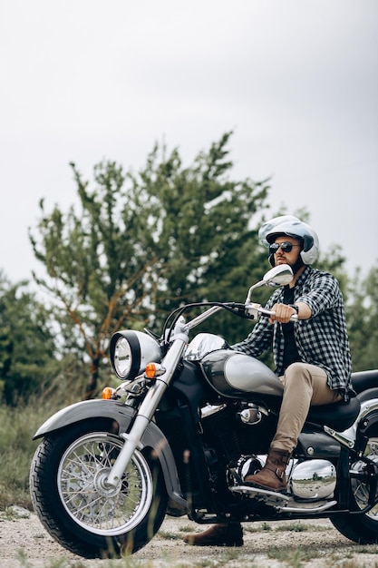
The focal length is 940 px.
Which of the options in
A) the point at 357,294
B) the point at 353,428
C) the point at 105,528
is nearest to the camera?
the point at 105,528

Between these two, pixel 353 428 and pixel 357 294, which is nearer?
pixel 353 428

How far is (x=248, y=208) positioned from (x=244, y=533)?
14.8m

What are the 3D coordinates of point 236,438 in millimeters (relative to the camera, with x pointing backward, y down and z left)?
(-5602, 923, -281)

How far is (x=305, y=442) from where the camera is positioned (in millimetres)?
5777

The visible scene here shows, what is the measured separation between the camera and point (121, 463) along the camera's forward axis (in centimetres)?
505

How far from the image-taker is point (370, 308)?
44.6 metres

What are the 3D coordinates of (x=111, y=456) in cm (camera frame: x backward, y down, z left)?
(-532, 98, 44)

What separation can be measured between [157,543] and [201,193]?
14218mm

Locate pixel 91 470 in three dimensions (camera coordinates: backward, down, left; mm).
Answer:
(-5207, 1034, 543)

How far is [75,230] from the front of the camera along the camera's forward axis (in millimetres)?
18844

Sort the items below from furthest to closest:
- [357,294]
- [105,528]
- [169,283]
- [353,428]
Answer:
1. [357,294]
2. [169,283]
3. [353,428]
4. [105,528]

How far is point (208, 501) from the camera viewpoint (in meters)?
5.41

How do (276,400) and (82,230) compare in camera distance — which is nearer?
(276,400)

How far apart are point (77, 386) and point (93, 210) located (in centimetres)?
497

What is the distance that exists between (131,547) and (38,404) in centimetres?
775

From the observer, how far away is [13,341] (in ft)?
65.5

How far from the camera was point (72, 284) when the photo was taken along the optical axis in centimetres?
1877

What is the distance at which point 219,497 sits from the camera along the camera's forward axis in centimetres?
548

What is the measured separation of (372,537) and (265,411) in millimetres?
1399

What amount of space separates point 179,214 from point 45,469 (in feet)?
50.1

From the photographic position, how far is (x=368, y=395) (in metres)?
6.43

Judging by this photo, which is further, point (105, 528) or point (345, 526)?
point (345, 526)
